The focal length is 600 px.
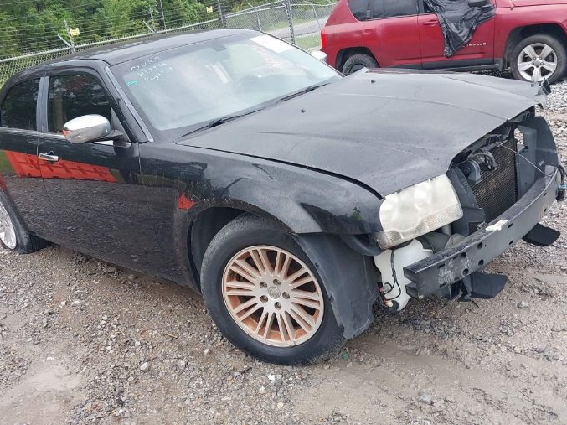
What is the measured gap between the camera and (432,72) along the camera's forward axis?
167 inches

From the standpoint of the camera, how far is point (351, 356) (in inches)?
128

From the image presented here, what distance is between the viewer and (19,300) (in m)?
4.65

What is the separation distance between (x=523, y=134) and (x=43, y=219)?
139 inches

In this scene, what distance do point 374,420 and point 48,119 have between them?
3.04 meters

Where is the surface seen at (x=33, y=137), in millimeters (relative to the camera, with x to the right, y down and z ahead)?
(-1836, -548, 4326)

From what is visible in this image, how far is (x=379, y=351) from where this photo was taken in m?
3.25

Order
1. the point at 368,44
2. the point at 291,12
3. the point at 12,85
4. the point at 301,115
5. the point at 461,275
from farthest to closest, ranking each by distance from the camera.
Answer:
the point at 291,12, the point at 368,44, the point at 12,85, the point at 301,115, the point at 461,275

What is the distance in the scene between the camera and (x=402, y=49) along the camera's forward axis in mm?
9242

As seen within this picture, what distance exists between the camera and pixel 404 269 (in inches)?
107

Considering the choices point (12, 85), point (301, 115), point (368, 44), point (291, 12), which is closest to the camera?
point (301, 115)

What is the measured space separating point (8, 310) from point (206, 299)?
6.86 feet

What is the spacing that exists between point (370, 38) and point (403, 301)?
24.0ft

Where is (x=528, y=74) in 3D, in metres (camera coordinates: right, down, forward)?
(3.39, -1.91, 8.42)

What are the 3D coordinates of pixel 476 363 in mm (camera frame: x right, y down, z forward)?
(950, 745, 3011)

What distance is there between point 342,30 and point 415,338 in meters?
7.41

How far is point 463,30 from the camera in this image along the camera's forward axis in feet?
28.4

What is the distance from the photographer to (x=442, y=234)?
2.85m

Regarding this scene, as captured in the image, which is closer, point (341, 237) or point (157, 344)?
point (341, 237)

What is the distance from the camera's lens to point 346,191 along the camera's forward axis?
2.62 metres

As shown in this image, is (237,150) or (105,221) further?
(105,221)

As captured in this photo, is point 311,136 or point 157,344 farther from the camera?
point 157,344

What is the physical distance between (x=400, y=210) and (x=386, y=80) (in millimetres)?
1718
